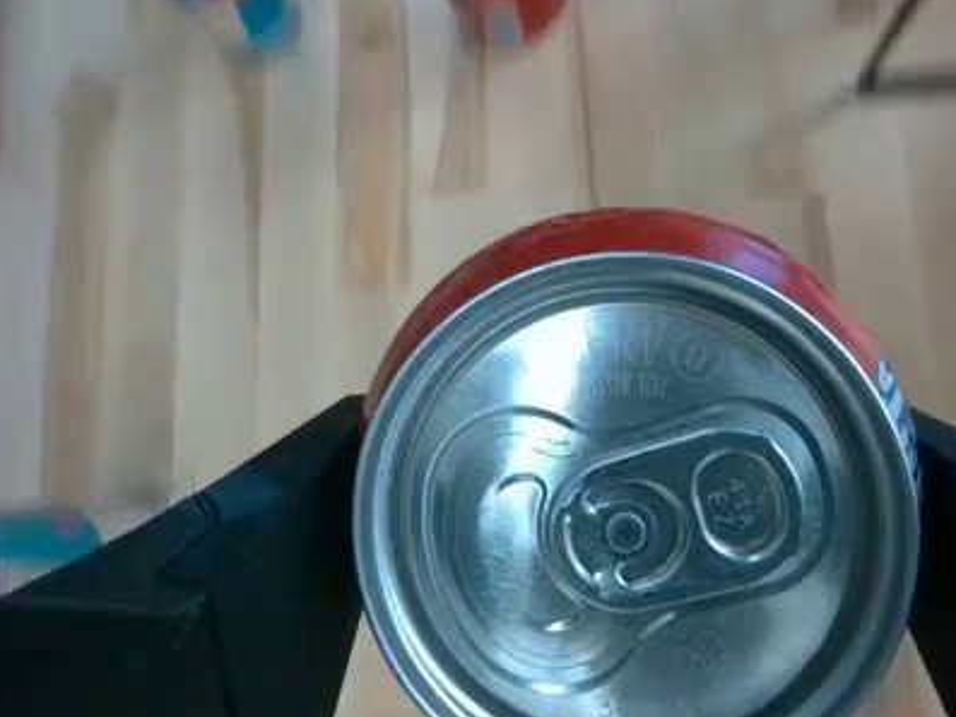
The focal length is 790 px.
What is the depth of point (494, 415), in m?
0.079
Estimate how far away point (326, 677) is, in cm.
8.3
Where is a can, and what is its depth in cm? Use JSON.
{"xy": [636, 506], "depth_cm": 7.8}
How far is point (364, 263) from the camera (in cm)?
42.7
